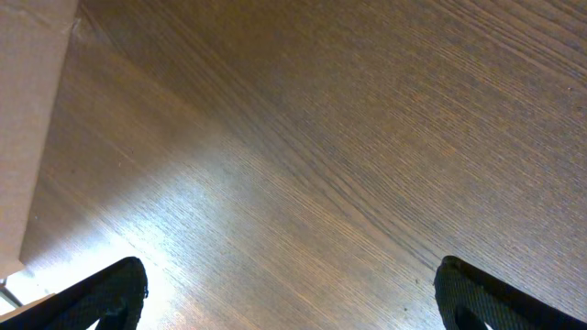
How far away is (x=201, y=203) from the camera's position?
0.31 meters

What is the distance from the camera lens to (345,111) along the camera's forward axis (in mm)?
244

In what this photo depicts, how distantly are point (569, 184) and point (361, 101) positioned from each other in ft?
0.51

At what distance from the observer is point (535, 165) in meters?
0.21

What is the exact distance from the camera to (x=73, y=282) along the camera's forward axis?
16.73 inches

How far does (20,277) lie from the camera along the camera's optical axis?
468 millimetres

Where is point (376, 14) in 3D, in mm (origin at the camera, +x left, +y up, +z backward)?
(-61, 113, -221)

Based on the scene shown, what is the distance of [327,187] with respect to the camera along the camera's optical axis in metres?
0.26

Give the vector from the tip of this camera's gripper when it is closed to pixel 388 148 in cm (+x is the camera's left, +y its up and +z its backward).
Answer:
(-7.6, 4.7, -14.4)

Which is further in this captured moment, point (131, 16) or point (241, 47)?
point (131, 16)

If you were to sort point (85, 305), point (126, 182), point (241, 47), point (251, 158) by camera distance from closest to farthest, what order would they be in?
point (85, 305), point (241, 47), point (251, 158), point (126, 182)

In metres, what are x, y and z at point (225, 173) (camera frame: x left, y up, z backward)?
(0.069, -0.008, -0.296)

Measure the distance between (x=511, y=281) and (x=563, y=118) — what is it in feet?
0.42

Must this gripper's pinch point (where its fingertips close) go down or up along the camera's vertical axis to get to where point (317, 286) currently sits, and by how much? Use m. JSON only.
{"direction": "down", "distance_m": 0.084}

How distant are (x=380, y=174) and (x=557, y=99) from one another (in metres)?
0.13

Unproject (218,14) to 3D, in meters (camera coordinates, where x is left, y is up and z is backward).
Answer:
(0.067, 0.134, -0.261)

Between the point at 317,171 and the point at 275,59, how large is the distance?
10.3 centimetres

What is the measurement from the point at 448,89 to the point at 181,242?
0.30 m

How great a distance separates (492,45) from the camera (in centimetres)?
20.2

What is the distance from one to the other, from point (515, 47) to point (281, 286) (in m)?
0.28

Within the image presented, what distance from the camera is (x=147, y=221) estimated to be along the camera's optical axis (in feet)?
1.14

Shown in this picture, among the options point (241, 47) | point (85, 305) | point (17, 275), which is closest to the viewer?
point (85, 305)

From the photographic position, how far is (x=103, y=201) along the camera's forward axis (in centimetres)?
36.4

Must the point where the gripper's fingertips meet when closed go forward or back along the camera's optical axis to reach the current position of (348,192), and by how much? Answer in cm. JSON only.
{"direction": "forward", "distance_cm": 16.3}

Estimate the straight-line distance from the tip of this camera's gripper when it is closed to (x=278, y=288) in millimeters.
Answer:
231

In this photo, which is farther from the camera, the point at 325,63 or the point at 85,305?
the point at 325,63

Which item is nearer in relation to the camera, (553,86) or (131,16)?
(553,86)
